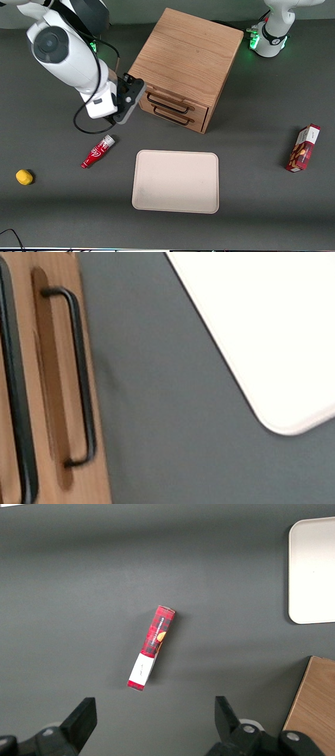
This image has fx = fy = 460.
camera to the spot at <5, 494> distance pls
The spot at <5, 494> sits about 29.4cm away.
Estimate depth: the spot at <48, 491>.
Close to 36.2cm.
What is the range offset of the spot at <315, 397> behind the spot at <72, 430>?
Roughly 8.7cm.
How far away does the spot at <79, 265> sit from the point where this was shot?
55.0cm from the camera.
How far from the camera would you say the spot at <278, 404> is?
51.6cm, roughly.
If you measured straight from the spot at <315, 397> to the spot at <278, 404> with a ruler, what would you get?
I'd say 4.0cm.
is the camera less than 30cm away from the spot at <256, 378>
no
